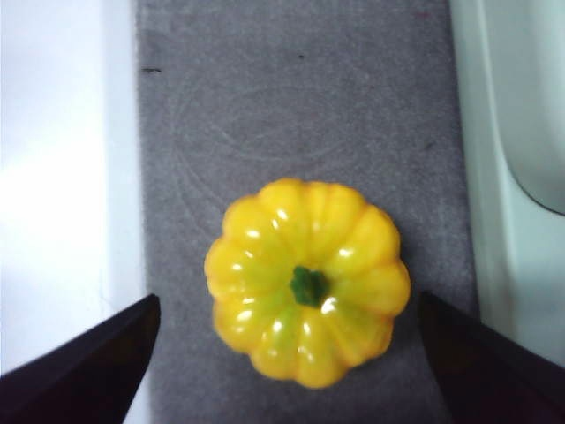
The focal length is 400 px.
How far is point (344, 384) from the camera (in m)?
0.188
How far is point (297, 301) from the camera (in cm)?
13.8
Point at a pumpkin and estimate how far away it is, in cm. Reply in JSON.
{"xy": [308, 283], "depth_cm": 13.7}
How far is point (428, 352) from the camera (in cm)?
11.3
